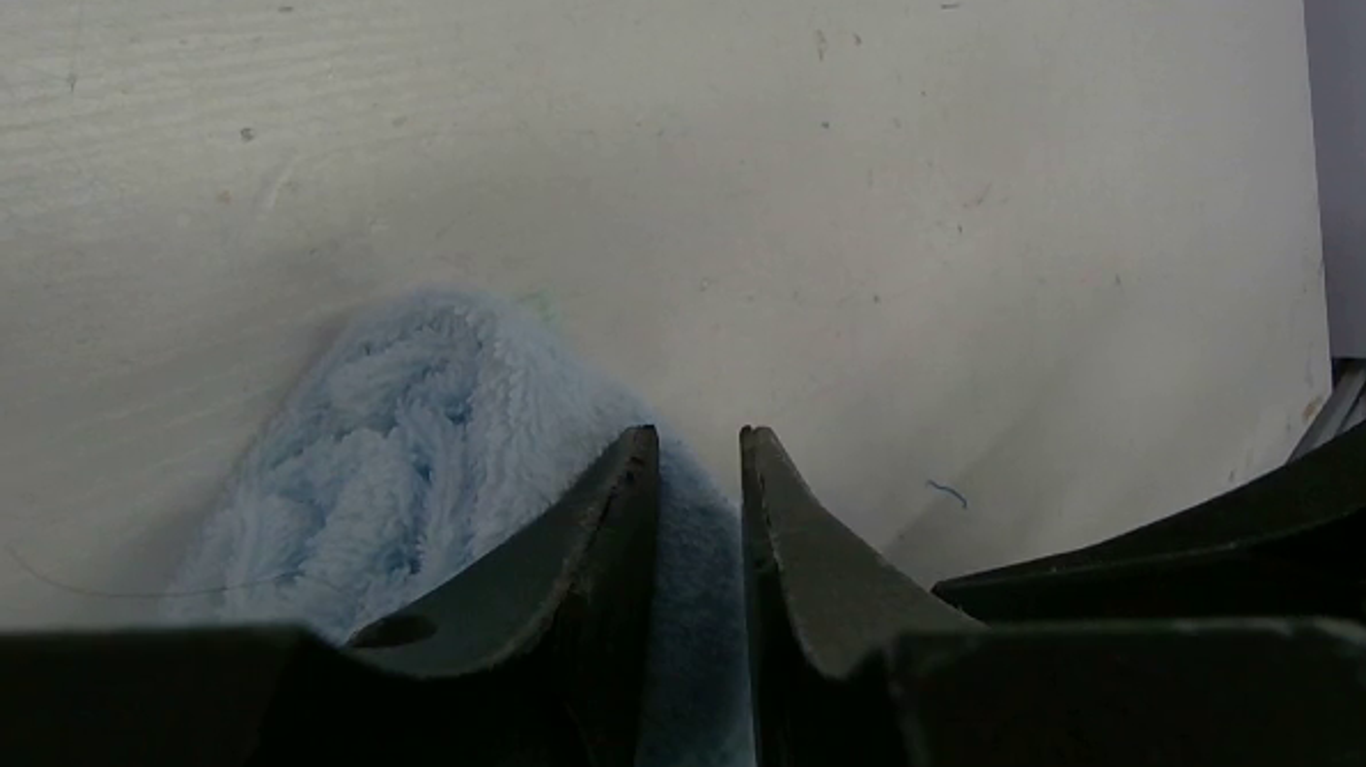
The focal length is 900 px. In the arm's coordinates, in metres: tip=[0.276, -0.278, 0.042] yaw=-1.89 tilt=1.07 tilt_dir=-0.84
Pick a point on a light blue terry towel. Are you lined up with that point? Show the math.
Light blue terry towel: at (441, 425)
Going straight down, the gripper lands at: (613, 428)
Gap right in the picture ≈ -0.034 m
Gap up in the picture ≈ 0.004 m
Picture right, in the arm's axes = (cos(yaw), sin(yaw)) = (cos(-1.89), sin(-1.89)) = (-0.314, -0.949)
Picture up, in the arm's axes = (-sin(yaw), cos(yaw)) = (0.949, -0.314)
Move = gap right × picture right + gap up × picture up = -0.034 × (-0.314, -0.949) + 0.004 × (0.949, -0.314) = (0.014, 0.031) m
Goal = tip + move = (0.276, -0.278) + (0.014, 0.031) = (0.290, -0.247) m
Distance to move = √(0.014² + 0.031²) = 0.034 m
Lined up (within 0.02 m)? 0.034 ≥ 0.02, so no
